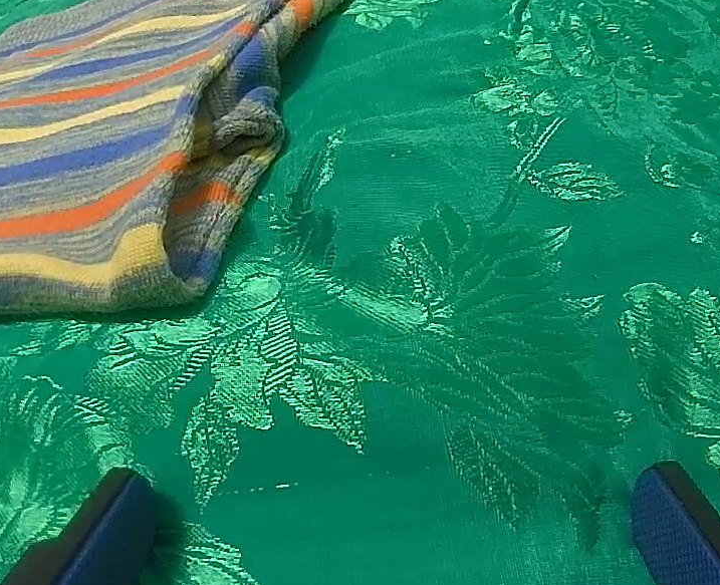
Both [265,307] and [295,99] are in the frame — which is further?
[295,99]

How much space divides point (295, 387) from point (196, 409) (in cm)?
2.2

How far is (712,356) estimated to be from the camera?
0.11 meters

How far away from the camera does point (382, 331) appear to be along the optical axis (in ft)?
0.42

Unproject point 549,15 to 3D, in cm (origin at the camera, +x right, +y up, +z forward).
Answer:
(7.0, 10.4, 20.6)

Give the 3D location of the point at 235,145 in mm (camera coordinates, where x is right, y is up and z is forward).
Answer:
(-38, 44, 181)

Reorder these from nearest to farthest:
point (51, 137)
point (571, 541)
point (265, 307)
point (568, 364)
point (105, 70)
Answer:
point (571, 541)
point (568, 364)
point (265, 307)
point (51, 137)
point (105, 70)

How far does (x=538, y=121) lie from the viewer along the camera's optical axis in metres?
0.17

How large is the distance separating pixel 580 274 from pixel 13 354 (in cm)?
14.0

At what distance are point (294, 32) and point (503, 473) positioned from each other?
179mm

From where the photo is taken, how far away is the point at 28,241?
6.14 inches

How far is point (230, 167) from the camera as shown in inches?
6.82

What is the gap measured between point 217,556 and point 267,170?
11.2 cm

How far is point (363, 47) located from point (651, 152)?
118mm

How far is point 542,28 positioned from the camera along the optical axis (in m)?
0.20

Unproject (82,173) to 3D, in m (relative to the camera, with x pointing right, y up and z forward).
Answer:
(-0.085, 0.036, 0.173)

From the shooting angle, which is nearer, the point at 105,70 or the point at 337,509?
the point at 337,509

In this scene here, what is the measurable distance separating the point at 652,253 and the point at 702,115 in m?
0.06

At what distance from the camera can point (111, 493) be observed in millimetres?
92

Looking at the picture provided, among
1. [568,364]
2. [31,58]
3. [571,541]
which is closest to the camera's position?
[571,541]

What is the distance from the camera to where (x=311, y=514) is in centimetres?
10.5

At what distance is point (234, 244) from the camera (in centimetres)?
15.5

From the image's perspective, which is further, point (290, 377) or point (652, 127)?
point (652, 127)
